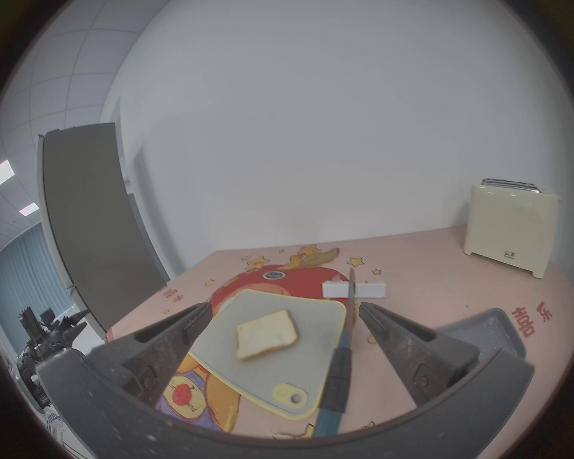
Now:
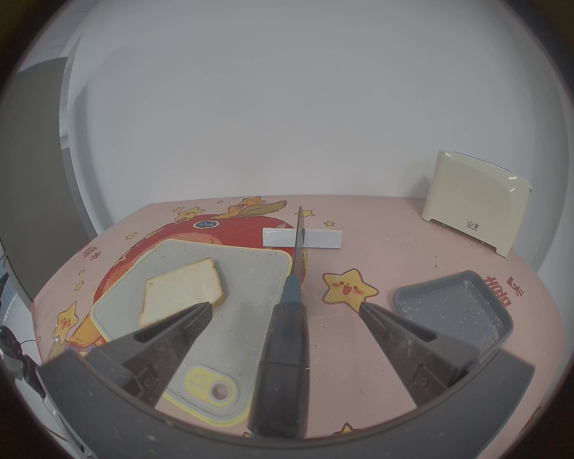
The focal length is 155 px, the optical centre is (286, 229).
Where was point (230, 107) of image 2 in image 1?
[280, 171]
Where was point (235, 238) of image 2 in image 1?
[300, 289]
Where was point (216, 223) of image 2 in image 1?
[282, 274]
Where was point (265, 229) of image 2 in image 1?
[324, 284]
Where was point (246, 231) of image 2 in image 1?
[308, 282]
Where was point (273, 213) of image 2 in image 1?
[328, 263]
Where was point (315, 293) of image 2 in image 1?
[362, 335]
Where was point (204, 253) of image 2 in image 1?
[277, 303]
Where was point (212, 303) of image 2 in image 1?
[290, 344]
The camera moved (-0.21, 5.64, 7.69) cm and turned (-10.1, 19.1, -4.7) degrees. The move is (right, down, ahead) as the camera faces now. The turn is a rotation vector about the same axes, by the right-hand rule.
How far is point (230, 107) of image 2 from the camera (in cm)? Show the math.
Same point in image 1: (280, 171)
Lens distortion: too large to triangulate
Depth by eye ≈ 33.9 cm
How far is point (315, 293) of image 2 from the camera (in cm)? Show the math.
Same point in image 1: (362, 335)
Lens distortion: too large to triangulate
Depth by eye ≈ 15.9 cm
